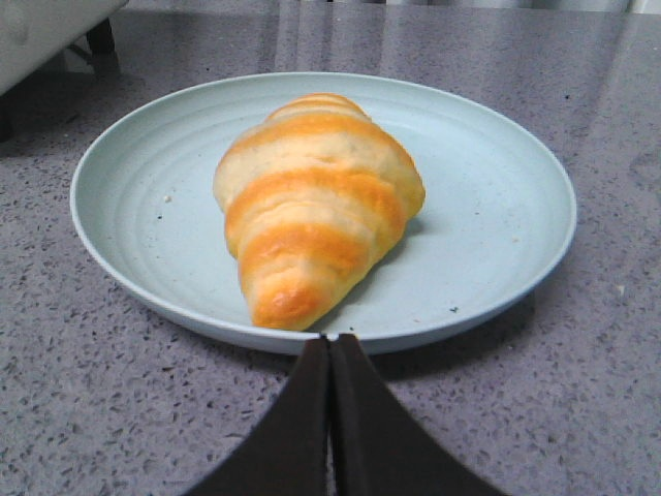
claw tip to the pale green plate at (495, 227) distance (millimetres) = 131
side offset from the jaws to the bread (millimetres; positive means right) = -8
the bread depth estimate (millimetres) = 172
